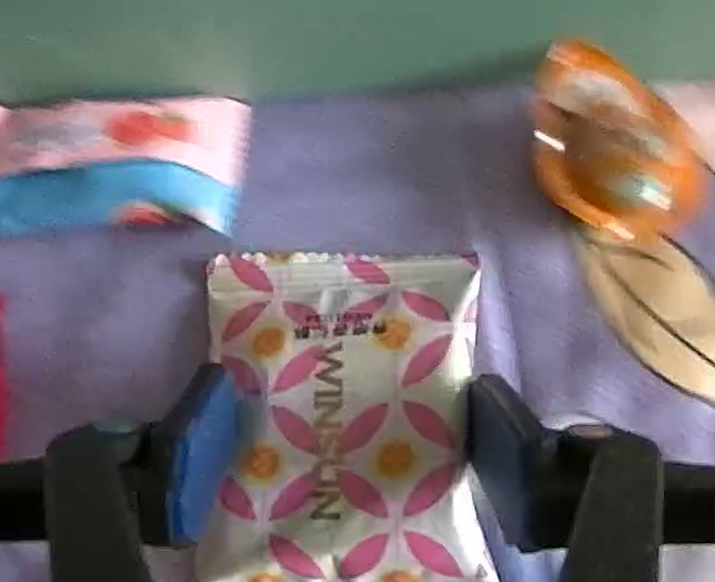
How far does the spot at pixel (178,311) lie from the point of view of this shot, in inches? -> around 7.4 in
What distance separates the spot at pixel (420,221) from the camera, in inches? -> around 7.4 in
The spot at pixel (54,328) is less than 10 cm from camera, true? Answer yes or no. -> no
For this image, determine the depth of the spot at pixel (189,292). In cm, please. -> around 18.8 cm
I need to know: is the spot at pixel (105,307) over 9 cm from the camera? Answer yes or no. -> yes
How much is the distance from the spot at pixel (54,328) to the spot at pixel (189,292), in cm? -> around 3.5 cm
